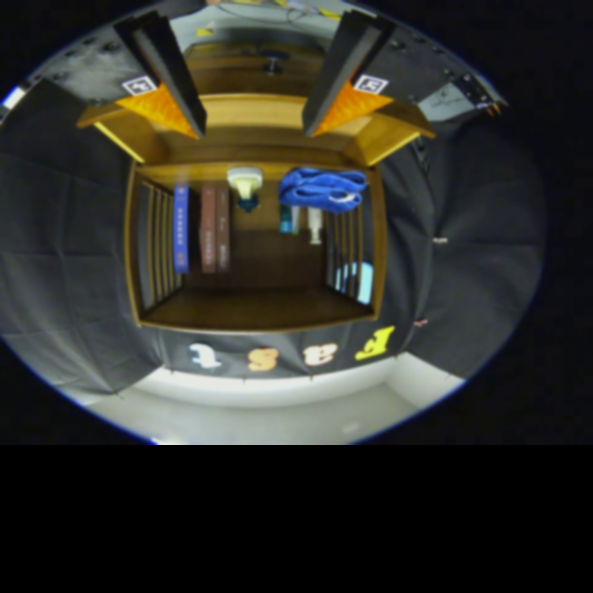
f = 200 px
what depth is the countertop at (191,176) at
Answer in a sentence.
Seen from the camera, the countertop at (191,176) lies at a depth of 15.9 in.
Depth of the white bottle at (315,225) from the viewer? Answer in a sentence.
From the lens, the white bottle at (315,225) is about 24.7 in away.
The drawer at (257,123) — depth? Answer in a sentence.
From the lens, the drawer at (257,123) is about 15.5 in away.
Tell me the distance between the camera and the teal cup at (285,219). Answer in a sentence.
The teal cup at (285,219) lies at roughly 23.6 in from the camera.
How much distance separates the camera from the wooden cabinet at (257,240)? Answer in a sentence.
The wooden cabinet at (257,240) appears at a camera distance of 27.3 in.
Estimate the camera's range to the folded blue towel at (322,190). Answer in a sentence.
The folded blue towel at (322,190) lies at roughly 16.9 in from the camera.
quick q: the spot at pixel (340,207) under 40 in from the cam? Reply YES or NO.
YES
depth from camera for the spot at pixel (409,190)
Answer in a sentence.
Along the camera's viewing axis, the spot at pixel (409,190) is 47.9 in out.
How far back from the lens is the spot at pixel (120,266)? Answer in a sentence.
Measured from the camera, the spot at pixel (120,266) is 27.4 in away.
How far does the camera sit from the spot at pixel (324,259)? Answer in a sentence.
The spot at pixel (324,259) is at a depth of 29.1 in.
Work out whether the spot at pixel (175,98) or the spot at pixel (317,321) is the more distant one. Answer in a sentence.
Between the spot at pixel (175,98) and the spot at pixel (317,321), the one lying at greater depth is the spot at pixel (317,321).
